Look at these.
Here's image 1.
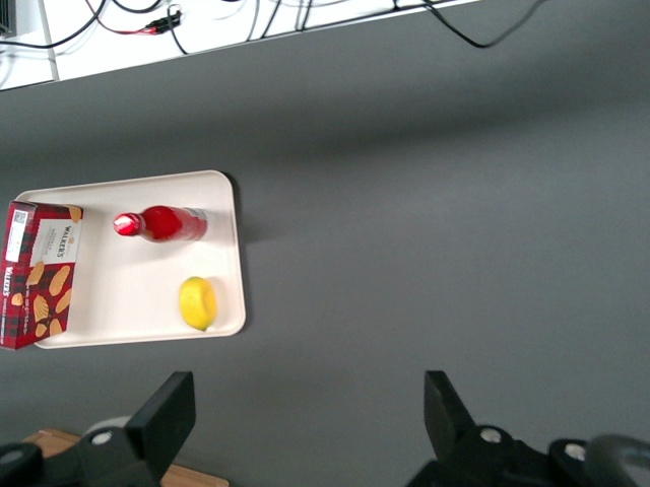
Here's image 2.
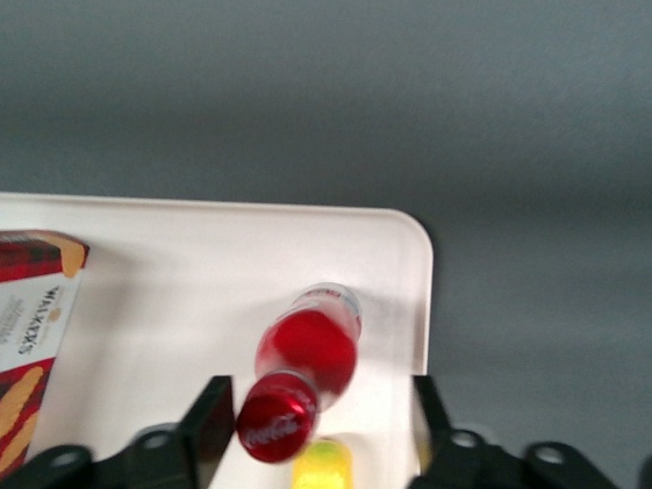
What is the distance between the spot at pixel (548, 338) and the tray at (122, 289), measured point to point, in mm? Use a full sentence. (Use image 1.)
The vector from the spot at pixel (548, 338) to the tray at (122, 289) has a length of 696 mm.

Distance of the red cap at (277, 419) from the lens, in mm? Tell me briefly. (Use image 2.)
The depth of the red cap at (277, 419) is 151 mm.

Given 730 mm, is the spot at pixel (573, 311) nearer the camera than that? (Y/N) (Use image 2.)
Y.

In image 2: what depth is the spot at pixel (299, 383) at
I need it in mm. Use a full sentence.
The spot at pixel (299, 383) has a depth from the camera of 160 mm.

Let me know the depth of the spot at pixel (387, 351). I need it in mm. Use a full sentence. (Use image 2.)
The picture puts the spot at pixel (387, 351) at a depth of 334 mm.

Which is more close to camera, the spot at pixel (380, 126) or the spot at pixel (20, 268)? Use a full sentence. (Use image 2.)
In the comparison between the spot at pixel (380, 126) and the spot at pixel (20, 268), the closer to the camera is the spot at pixel (20, 268).

